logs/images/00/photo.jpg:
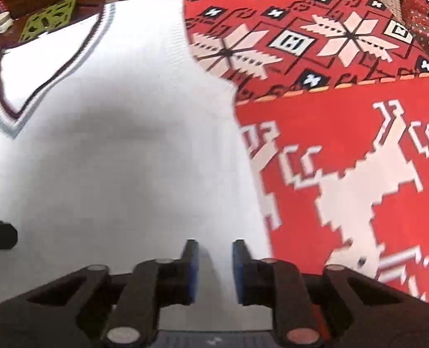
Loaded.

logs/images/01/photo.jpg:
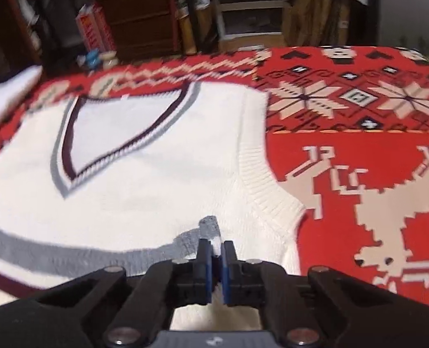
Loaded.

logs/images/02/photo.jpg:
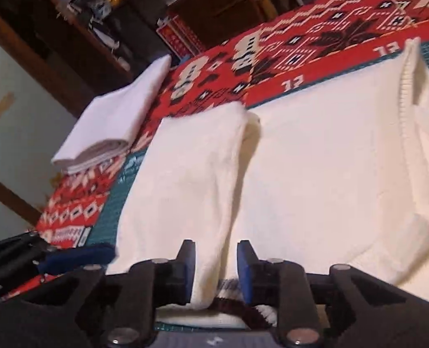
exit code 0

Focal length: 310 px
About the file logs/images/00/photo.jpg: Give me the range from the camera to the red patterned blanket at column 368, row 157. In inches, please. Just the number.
7.4
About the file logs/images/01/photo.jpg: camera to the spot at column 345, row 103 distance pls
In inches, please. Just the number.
12.1
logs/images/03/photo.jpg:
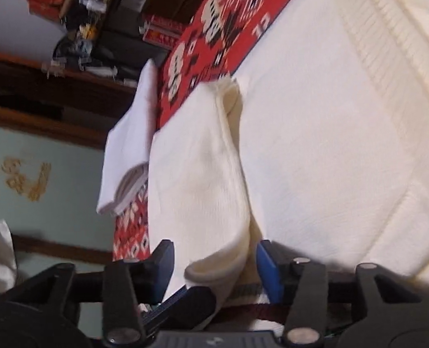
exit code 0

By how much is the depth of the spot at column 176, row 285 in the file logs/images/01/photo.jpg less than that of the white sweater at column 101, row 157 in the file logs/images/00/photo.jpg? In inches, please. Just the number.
4.6
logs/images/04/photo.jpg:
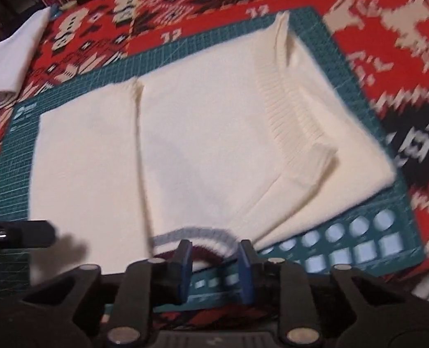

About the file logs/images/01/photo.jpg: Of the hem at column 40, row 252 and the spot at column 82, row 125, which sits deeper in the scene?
spot at column 82, row 125
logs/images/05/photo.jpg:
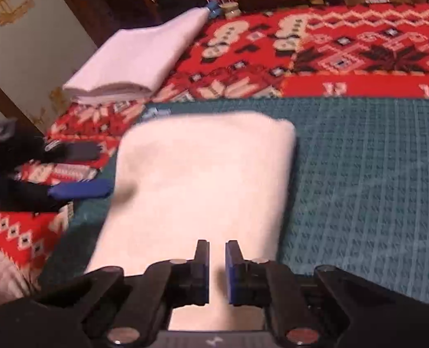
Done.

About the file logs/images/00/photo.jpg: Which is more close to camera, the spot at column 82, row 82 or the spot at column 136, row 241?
spot at column 136, row 241
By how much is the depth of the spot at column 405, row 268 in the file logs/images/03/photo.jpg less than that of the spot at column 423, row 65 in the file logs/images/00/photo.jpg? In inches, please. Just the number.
4.8
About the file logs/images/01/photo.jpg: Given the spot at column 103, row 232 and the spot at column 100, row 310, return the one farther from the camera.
spot at column 103, row 232
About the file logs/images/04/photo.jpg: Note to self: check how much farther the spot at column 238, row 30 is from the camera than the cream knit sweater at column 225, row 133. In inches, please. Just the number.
3.2
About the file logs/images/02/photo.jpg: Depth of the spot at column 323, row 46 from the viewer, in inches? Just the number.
13.3
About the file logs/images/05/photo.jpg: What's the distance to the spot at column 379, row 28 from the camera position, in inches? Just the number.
14.1
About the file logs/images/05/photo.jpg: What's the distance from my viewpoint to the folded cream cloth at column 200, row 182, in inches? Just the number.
9.5
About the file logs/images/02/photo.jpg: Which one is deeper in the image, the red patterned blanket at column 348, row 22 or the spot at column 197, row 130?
red patterned blanket at column 348, row 22
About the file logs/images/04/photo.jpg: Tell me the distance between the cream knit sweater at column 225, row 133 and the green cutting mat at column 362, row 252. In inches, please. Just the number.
5.5
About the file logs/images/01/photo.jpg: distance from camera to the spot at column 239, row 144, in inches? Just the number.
10.8
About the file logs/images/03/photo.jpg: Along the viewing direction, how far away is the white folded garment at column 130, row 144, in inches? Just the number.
19.9
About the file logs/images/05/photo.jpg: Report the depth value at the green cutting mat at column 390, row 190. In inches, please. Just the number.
8.5
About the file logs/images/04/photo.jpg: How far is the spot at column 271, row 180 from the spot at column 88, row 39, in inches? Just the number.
15.5
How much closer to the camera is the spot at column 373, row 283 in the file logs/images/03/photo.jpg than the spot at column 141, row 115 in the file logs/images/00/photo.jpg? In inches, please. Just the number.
5.8
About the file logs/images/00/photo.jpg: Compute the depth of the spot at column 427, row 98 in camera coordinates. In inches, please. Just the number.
7.9
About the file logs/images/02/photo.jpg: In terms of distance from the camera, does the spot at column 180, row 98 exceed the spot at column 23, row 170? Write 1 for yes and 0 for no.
0
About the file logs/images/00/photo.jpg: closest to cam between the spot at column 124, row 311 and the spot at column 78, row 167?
spot at column 124, row 311
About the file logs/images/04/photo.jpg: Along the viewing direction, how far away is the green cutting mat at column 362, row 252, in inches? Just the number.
7.4
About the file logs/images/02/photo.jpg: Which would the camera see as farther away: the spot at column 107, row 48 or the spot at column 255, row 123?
spot at column 107, row 48
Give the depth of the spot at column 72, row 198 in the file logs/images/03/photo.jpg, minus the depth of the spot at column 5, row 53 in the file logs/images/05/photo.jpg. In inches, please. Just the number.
16.1
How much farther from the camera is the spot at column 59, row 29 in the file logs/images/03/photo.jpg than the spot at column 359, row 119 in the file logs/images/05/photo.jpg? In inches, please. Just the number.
69.7
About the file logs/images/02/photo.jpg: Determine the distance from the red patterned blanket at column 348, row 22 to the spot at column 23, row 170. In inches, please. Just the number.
67.7
